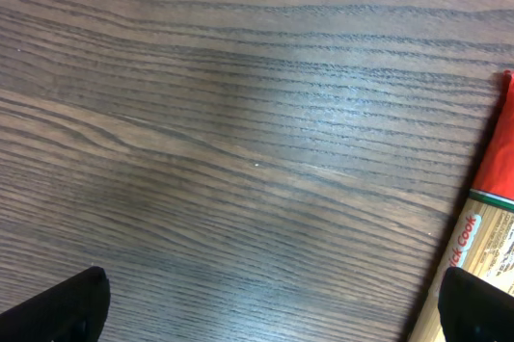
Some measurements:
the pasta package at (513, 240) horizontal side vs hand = Right
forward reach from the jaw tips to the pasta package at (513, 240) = 62 mm
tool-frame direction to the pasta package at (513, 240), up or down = Down
